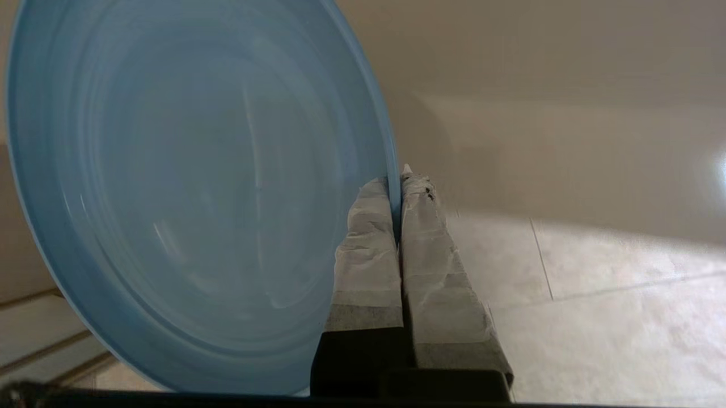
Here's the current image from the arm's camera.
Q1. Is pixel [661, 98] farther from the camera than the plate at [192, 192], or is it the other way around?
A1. Pixel [661, 98]

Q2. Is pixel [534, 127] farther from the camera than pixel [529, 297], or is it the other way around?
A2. Pixel [529, 297]

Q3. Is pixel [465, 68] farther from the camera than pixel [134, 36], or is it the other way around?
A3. Pixel [465, 68]

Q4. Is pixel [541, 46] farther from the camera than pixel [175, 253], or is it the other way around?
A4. Pixel [541, 46]

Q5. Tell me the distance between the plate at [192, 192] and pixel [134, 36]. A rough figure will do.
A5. 8 cm

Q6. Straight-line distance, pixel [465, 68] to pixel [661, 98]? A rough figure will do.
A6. 30 cm

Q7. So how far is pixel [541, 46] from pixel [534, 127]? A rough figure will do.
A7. 13 cm

